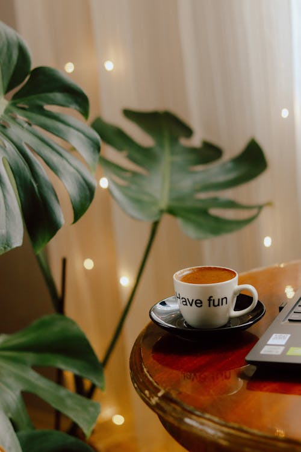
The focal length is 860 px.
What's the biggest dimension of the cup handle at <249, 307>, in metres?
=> 0.037 m
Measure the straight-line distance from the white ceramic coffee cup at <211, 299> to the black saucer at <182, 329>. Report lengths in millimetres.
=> 46 mm
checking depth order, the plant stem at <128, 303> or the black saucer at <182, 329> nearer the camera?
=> the black saucer
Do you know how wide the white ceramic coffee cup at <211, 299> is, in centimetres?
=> 6.5 cm
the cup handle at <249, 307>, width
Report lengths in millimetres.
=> 25 mm
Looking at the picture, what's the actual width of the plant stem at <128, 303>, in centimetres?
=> 0.8 cm
